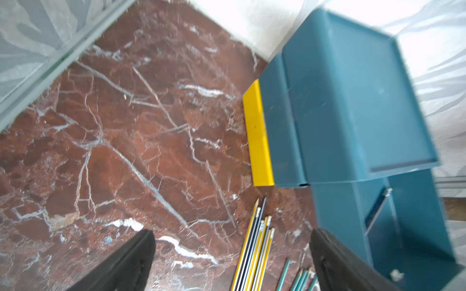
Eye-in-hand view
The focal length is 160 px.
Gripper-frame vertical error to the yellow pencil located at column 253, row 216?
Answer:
19.2 centimeters down
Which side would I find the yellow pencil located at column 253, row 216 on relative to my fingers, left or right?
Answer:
right
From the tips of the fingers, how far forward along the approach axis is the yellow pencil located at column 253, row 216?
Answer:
17.9 centimeters
